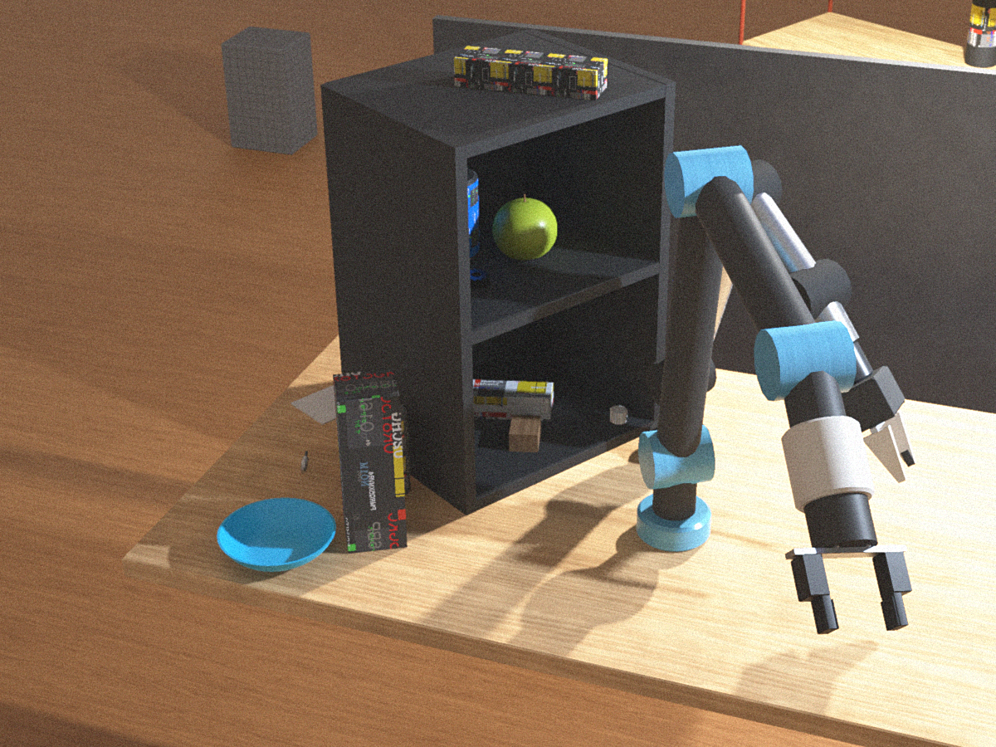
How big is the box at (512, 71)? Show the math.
Physical size ~ 18.6 cm
Endpoints: (454, 66), (606, 80)
Size in the image = sqrt((606 - 454)**2 + (80 - 66)**2) = 153 px
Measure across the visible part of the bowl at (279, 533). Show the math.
Physical size ~ 14.3 cm
Endpoints: (217, 542), (335, 527)
Size in the image = sqrt((335 - 217)**2 + (542 - 527)**2) = 119 px
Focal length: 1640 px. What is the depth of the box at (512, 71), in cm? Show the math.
Distance from the camera = focal length * physical size / size in the image = 1640 * 18.6 / 153 = 199.4 cm
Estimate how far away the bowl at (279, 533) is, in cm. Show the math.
Distance from the camera = focal length * physical size / size in the image = 1640 * 14.3 / 119 = 197.1 cm
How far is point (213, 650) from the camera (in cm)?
291.1
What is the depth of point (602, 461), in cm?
217.7
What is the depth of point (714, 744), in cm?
268.0
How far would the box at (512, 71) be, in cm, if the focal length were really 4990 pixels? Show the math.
Distance from the camera = focal length * physical size / size in the image = 4990 * 18.6 / 153 = 606.6 cm
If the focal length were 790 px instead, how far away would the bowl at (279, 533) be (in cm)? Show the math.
Distance from the camera = focal length * physical size / size in the image = 790 * 14.3 / 119 = 94.9 cm
